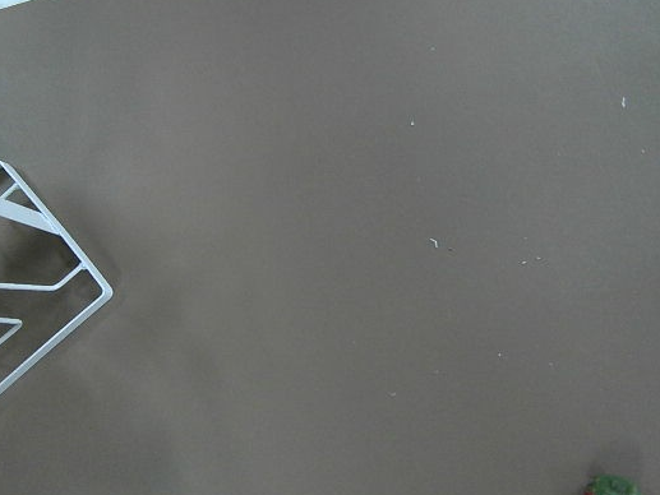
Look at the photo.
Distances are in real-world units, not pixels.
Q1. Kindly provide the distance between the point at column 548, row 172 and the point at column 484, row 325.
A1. 0.115m

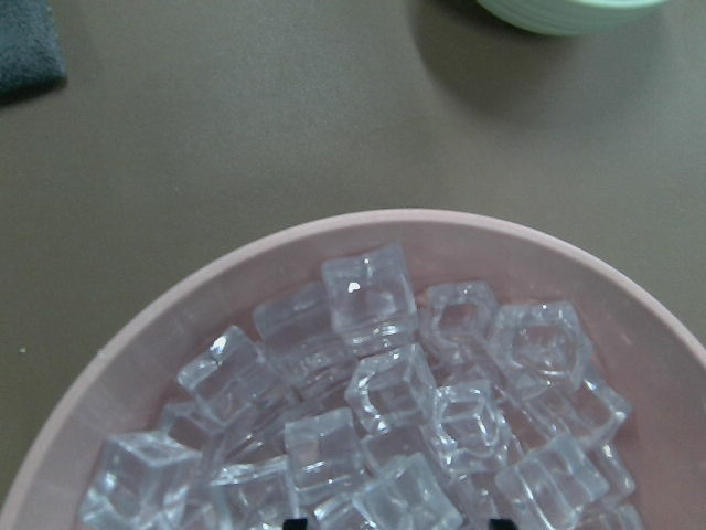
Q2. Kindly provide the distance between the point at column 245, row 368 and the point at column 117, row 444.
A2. 0.040m

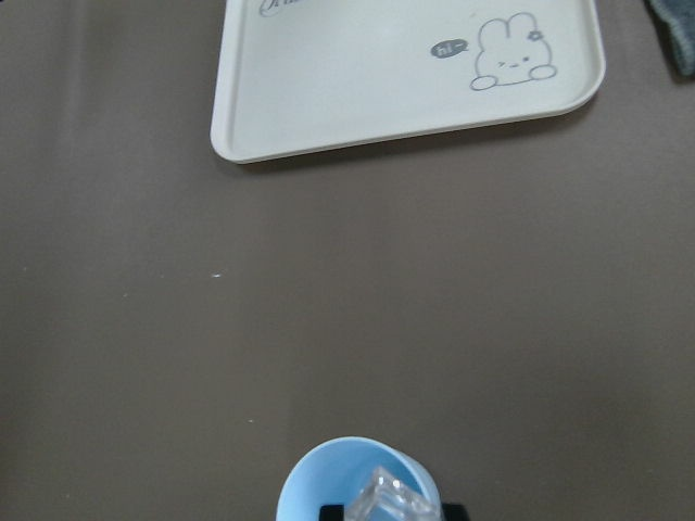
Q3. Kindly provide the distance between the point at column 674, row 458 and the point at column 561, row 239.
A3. 0.136m

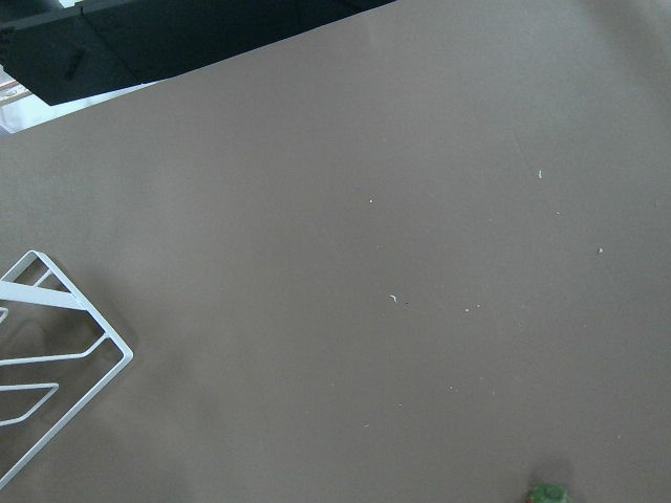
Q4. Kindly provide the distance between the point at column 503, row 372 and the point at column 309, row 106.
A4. 0.285m

